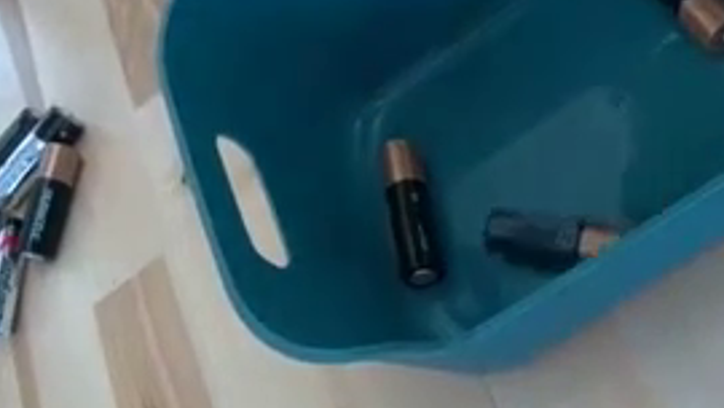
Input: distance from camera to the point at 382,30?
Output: about 306 millimetres
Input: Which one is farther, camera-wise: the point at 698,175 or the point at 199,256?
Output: the point at 199,256
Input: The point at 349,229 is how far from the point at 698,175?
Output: about 112 millimetres
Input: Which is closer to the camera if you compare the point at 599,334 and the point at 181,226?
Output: the point at 599,334
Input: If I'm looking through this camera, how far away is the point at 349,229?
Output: about 292 millimetres
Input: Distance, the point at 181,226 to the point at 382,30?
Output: about 117 millimetres
